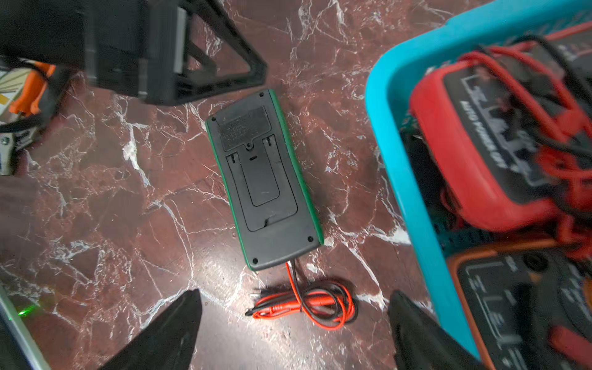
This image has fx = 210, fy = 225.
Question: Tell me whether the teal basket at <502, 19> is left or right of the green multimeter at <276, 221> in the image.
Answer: right

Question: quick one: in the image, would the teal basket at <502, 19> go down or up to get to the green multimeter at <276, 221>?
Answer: down

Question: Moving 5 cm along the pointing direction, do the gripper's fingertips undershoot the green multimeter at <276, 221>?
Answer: yes

